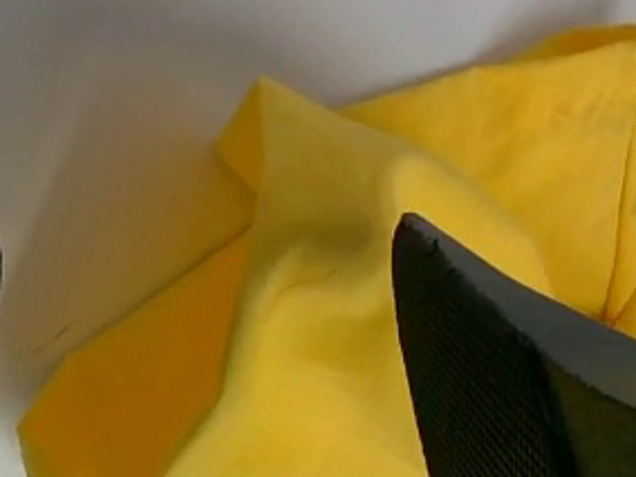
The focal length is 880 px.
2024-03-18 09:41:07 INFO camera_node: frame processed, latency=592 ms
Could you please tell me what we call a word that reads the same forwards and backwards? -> A palindrome
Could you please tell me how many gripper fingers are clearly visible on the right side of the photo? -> Just one
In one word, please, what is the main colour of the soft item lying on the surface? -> Yellow
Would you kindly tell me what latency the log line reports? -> 592 ms
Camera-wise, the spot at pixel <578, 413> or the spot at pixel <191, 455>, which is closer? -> The spot at pixel <578, 413>.
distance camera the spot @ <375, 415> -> 8.9 inches.
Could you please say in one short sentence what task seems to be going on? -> A gripper seems to be handling or folding a piece of cloth.
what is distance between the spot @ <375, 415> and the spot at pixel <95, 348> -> 2.8 inches.
